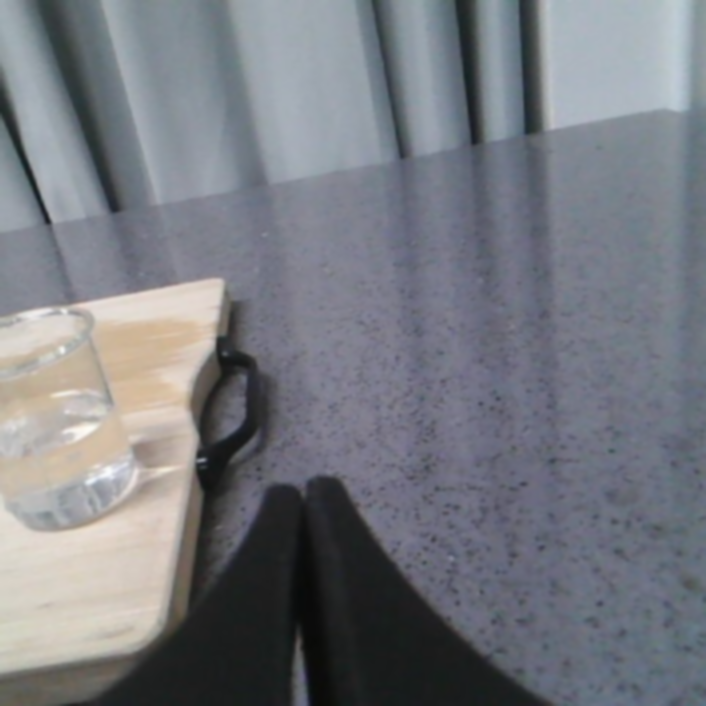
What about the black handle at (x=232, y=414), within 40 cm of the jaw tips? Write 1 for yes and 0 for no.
1
